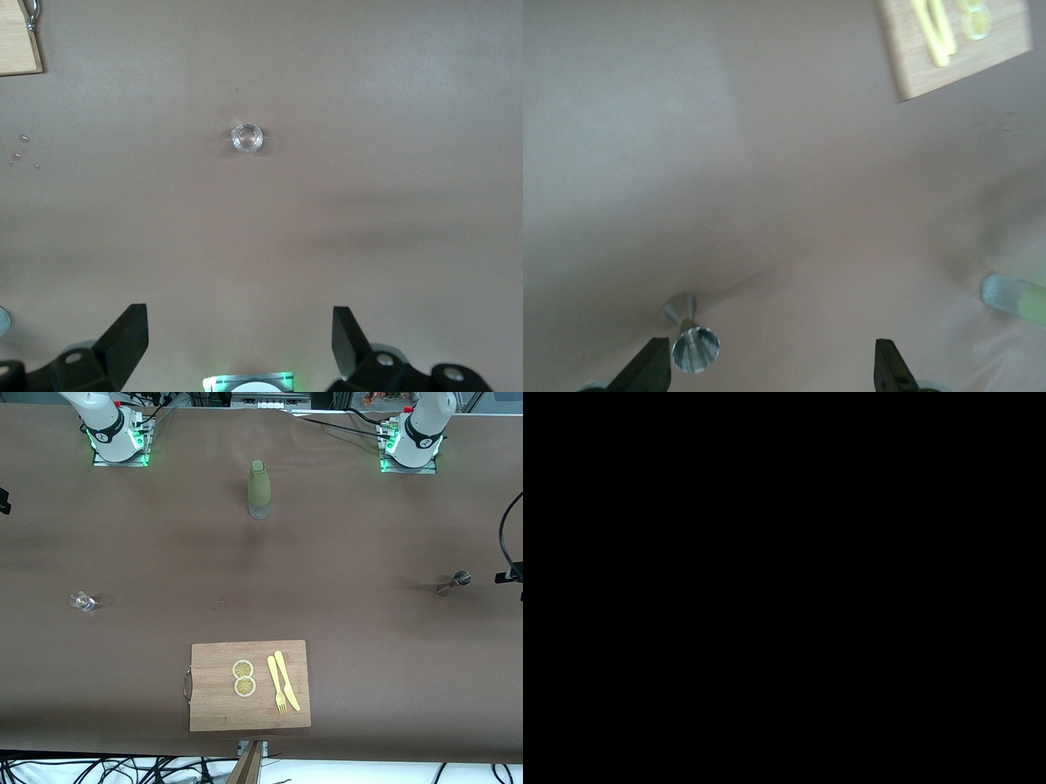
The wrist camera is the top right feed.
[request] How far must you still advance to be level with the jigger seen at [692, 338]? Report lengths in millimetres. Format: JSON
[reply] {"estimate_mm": 187}
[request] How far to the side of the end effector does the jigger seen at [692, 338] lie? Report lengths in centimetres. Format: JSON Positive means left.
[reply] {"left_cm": 9.8}
